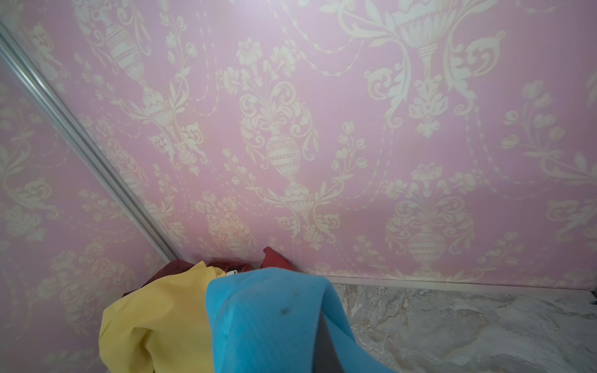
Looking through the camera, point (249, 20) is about 35.0 cm away.
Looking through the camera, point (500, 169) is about 36.4 cm away.
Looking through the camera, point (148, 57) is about 43.5 cm away.
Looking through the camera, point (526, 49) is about 27.8 cm away.
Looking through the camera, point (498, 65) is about 29.3 cm away.
